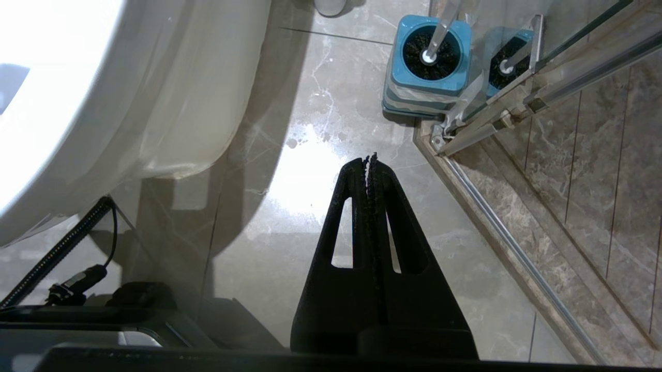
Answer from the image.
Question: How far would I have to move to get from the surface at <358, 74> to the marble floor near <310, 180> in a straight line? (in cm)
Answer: ~20.7 cm

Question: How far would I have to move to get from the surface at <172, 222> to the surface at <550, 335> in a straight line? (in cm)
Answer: ~67.8 cm

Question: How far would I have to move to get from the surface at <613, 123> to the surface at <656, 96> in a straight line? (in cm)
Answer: ~8.4 cm

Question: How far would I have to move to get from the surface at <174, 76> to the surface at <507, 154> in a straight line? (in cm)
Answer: ~50.4 cm

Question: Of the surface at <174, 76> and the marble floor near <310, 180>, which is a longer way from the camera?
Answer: the marble floor near <310, 180>

